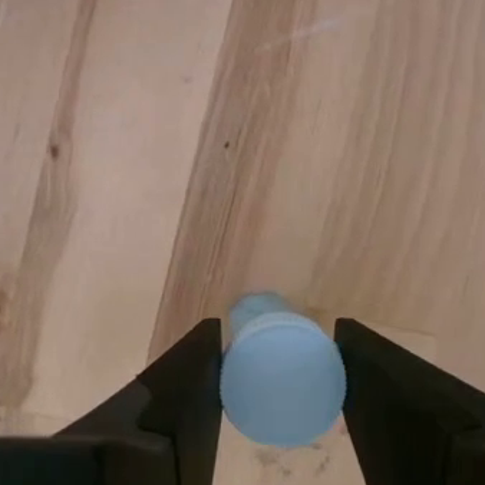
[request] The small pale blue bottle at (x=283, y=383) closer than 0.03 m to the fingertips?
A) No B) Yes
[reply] B
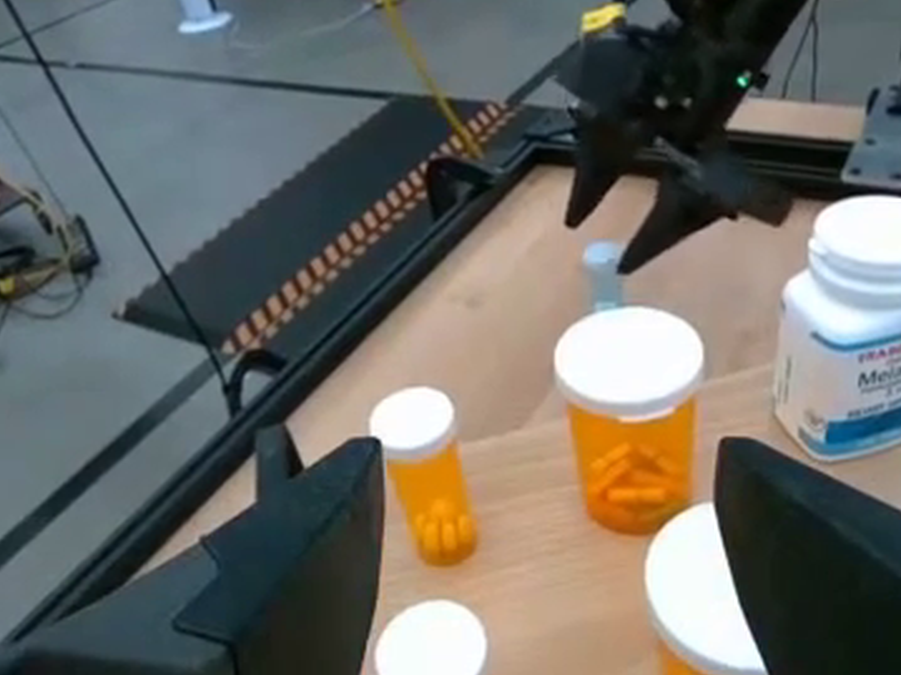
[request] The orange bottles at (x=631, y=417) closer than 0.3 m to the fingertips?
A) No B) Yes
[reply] B
